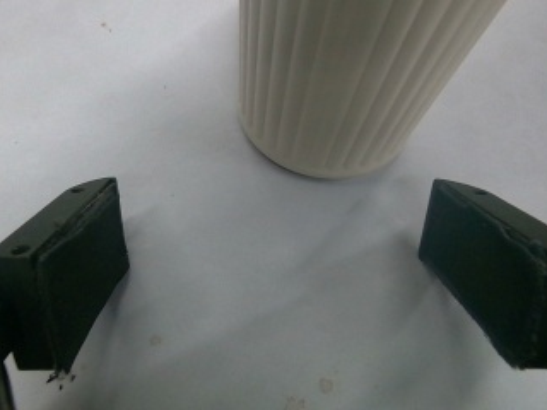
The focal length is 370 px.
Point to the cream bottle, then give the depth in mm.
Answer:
(352, 81), 77 mm

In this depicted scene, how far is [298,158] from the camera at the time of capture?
0.10 meters

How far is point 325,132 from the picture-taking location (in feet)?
0.30

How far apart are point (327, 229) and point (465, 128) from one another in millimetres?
61

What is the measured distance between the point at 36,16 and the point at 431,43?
14.0 cm

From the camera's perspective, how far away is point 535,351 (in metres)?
0.06

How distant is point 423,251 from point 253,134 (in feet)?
0.19

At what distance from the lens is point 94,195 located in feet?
0.25

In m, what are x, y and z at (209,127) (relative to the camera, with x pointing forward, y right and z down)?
(0.119, -0.021, -0.025)

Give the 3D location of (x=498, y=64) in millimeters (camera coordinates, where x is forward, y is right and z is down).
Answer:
(140, 82, -52)

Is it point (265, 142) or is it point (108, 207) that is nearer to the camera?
point (108, 207)

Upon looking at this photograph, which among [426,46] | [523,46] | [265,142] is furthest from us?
[523,46]

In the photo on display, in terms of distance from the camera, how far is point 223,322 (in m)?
0.09

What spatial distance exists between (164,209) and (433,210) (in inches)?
2.78

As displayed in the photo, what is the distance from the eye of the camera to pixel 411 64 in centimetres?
7.4

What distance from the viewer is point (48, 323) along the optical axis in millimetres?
59

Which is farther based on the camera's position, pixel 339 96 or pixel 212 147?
pixel 212 147

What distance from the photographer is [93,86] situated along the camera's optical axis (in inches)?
4.79
